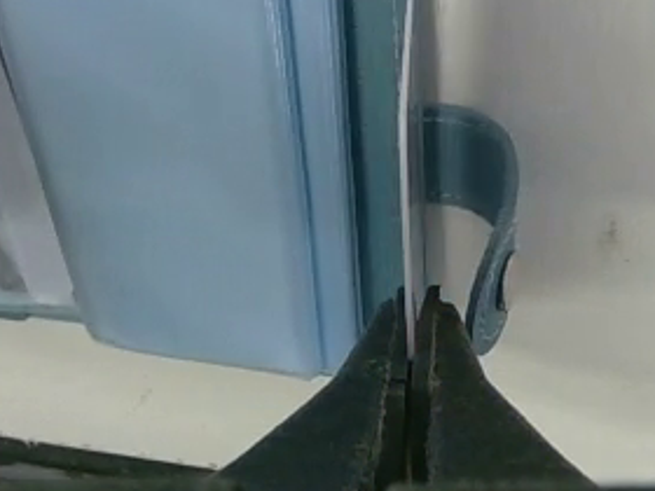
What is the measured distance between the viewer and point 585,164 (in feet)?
0.552

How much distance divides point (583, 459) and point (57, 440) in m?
0.143

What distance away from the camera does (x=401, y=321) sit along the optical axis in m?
0.138

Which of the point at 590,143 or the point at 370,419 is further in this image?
the point at 590,143

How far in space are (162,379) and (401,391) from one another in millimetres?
139

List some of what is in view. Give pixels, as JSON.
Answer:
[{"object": "credit card", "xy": [408, 202]}]

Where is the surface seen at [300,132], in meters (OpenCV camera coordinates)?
(-0.004, -0.021, 0.168)

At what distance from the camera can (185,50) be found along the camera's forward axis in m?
0.166

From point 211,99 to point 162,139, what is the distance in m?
0.015

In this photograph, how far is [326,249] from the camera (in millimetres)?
181

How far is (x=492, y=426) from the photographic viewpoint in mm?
94

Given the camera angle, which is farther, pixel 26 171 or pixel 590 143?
pixel 26 171

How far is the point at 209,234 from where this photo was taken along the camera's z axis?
7.41 inches

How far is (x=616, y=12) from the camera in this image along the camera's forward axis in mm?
150

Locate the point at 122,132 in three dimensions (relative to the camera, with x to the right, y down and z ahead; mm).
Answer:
(-38, -22, 181)

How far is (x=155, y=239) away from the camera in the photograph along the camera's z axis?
19.3 centimetres

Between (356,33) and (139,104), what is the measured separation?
0.147 feet

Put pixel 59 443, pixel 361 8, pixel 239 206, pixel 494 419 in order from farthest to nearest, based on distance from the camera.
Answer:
pixel 59 443 > pixel 239 206 > pixel 361 8 > pixel 494 419
